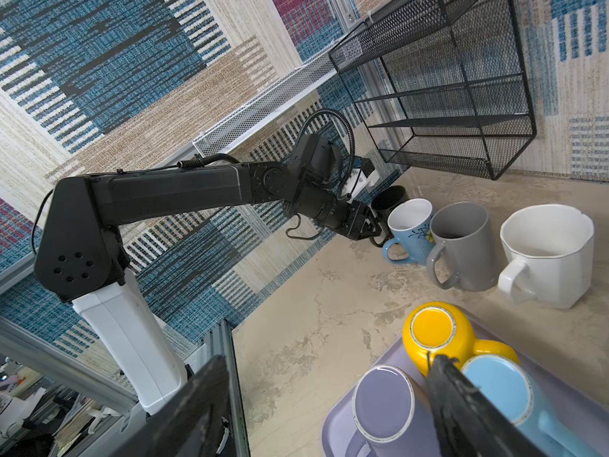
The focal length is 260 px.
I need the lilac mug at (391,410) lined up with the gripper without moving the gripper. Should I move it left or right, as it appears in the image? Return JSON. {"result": "left"}
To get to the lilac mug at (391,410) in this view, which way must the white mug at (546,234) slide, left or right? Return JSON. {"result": "left"}
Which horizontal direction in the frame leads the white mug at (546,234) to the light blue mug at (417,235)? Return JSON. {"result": "left"}
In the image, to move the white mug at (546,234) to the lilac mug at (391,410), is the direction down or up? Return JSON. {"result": "down"}
